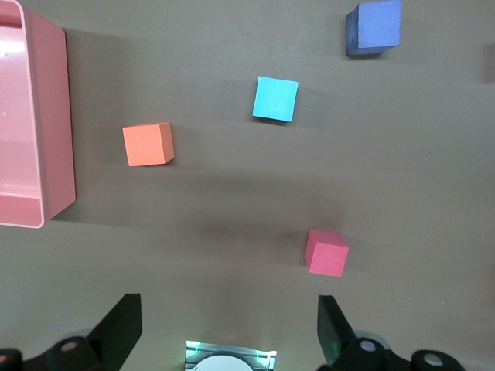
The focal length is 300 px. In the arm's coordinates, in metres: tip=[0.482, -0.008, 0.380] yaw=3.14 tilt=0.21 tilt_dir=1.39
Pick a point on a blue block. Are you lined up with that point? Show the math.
Blue block: pixel (373, 23)
Going straight down, the gripper lands at: (251, 160)
Gap right in the image ≈ 0.178 m
Gap up in the image ≈ 0.205 m
Image right, in the arm's axes = (cos(yaw), sin(yaw)) = (cos(3.14), sin(3.14)) = (-1.000, 0.002)
Image up, in the arm's axes = (-sin(yaw), cos(yaw)) = (-0.002, -1.000)
Move = gap right × image right + gap up × image up = 0.178 × (-1.000, 0.002) + 0.205 × (-0.002, -1.000) = (-0.178, -0.205) m
Goal = tip + move = (0.482, -0.008) + (-0.178, -0.205) = (0.304, -0.213) m
Distance to move = √((-0.178)² + (-0.205)²) = 0.271 m
Lined up (within 0.02 m)? 0.271 ≥ 0.02, so no
